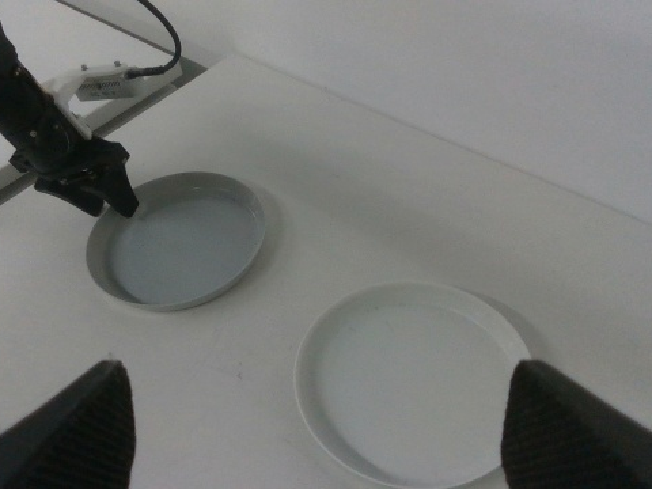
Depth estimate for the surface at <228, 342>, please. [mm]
Estimated at 534 mm.
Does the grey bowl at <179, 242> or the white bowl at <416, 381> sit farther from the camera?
That's the grey bowl.
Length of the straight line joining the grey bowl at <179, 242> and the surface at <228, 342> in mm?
It's about 135 mm.
